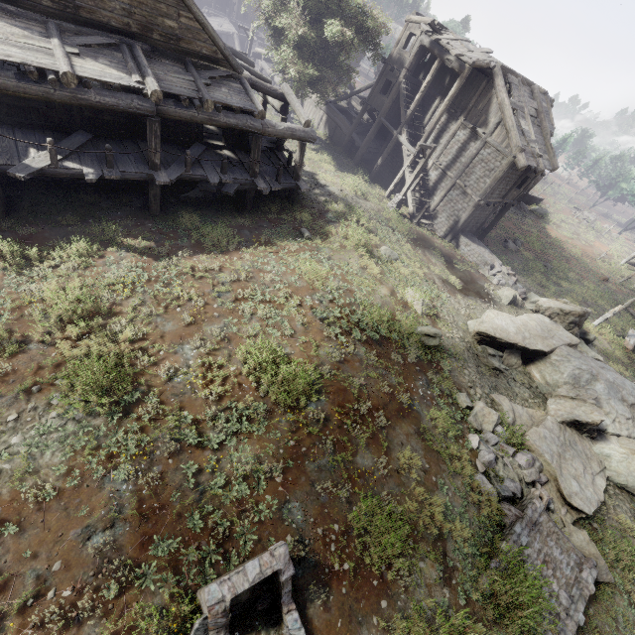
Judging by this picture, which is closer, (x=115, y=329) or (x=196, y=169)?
(x=115, y=329)

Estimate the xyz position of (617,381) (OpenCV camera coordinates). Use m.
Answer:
(13.83, 2.95, 14.63)

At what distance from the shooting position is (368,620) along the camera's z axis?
562cm

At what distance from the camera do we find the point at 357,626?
5.50m

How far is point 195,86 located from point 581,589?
61.8 feet

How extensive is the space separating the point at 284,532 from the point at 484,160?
23551 mm

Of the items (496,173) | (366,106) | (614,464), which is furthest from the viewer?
(366,106)

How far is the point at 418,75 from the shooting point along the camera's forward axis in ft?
83.3

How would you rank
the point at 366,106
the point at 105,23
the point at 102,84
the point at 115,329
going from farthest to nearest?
the point at 366,106 > the point at 102,84 > the point at 105,23 > the point at 115,329

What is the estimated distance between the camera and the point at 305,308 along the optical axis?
36.9 feet

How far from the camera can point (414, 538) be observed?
6.91 meters

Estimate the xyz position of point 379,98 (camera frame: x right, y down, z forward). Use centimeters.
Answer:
(471, -1663, 2414)

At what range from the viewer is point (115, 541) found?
5547 mm

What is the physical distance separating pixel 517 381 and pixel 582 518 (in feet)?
17.8

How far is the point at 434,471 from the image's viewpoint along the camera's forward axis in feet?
27.5

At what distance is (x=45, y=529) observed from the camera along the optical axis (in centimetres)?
547

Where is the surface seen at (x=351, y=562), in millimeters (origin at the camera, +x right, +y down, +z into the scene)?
(664, 4745, 6160)

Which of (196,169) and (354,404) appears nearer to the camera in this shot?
(354,404)

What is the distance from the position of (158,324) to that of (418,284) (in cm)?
1193

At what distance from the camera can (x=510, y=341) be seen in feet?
46.4

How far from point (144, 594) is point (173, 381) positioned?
13.9 ft

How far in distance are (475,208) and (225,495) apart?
2250cm
